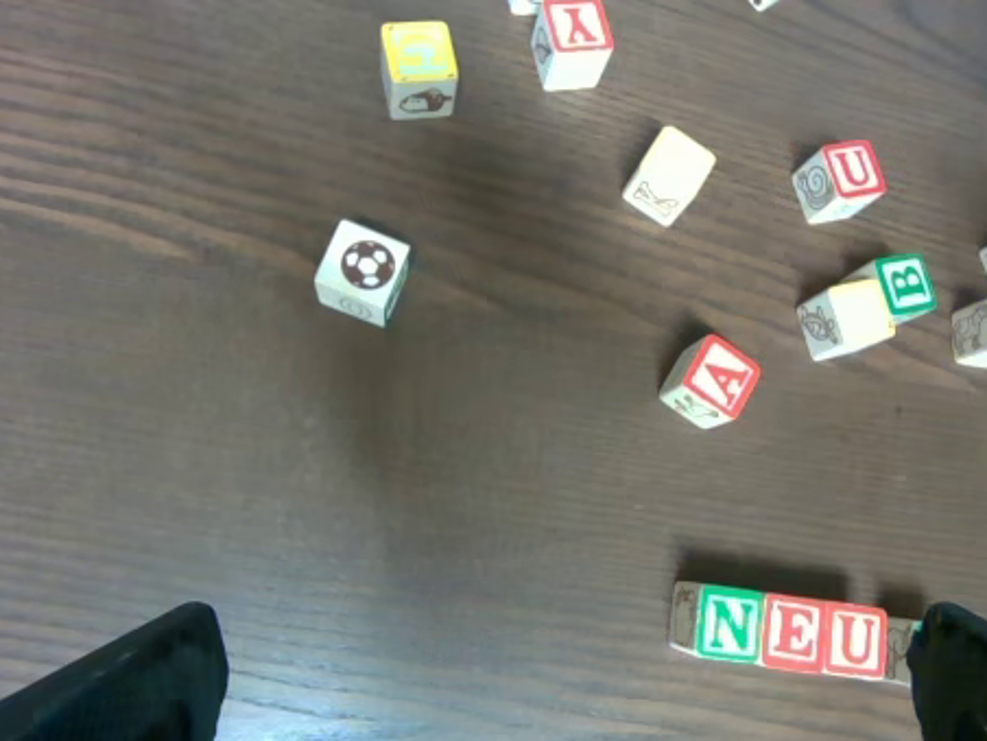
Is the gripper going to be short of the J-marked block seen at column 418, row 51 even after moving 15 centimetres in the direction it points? Yes
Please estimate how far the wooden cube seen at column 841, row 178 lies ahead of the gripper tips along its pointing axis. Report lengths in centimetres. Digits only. 29.7
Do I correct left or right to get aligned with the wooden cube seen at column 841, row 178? right
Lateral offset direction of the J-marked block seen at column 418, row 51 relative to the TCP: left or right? left
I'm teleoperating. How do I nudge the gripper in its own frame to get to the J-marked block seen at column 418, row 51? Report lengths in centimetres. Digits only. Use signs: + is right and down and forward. [-6.3, -7.1, 27.5]
